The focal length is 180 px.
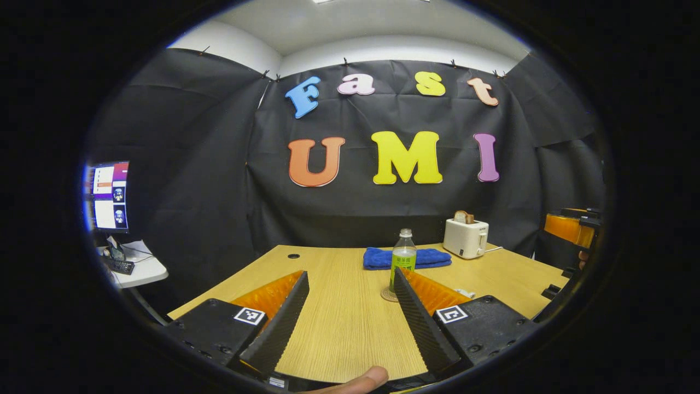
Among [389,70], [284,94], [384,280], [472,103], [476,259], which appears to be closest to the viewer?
[384,280]

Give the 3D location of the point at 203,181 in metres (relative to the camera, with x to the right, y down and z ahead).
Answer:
(-0.682, -0.092, 0.605)

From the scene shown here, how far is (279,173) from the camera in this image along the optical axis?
32.76 inches

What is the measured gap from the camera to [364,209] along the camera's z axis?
792mm

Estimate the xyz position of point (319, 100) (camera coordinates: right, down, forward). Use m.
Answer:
(-0.178, -0.652, 0.864)

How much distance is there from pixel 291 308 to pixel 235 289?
441 millimetres

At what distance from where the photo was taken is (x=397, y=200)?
0.779m

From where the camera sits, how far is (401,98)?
2.539 feet

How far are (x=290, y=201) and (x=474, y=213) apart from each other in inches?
37.23

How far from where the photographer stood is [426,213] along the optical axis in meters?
0.764

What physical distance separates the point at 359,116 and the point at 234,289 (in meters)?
0.979

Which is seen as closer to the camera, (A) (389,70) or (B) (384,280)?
(B) (384,280)

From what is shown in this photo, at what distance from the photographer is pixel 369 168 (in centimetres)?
79.7

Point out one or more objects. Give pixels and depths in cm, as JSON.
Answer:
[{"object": "bottle", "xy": [403, 259], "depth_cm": 36.0}]

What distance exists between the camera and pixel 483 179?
708 mm

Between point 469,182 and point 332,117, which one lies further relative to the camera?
point 332,117

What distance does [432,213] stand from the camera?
2.499 feet

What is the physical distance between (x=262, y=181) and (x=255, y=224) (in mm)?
258
